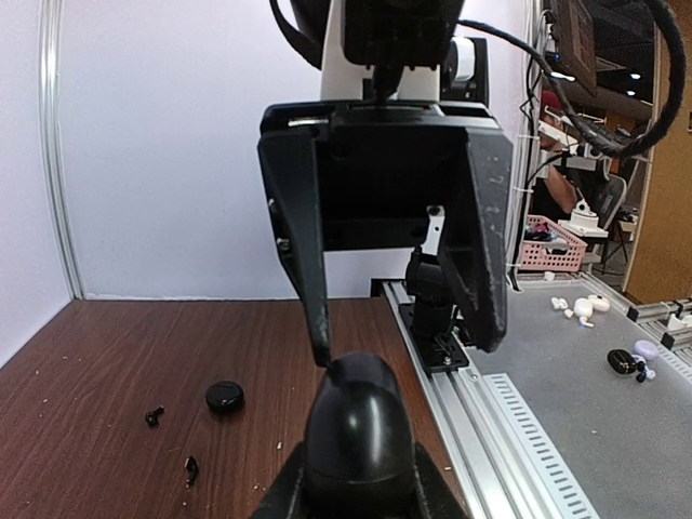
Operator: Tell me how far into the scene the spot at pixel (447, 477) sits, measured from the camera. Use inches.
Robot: 13.0in.
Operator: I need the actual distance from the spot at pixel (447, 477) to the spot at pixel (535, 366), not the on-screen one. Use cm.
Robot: 26.0cm.
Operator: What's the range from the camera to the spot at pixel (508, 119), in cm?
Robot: 66.9cm.
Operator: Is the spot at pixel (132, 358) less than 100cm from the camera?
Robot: Yep.
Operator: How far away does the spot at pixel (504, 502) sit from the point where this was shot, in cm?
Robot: 29.2cm.
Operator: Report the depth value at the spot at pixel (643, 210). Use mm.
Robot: 2322mm.
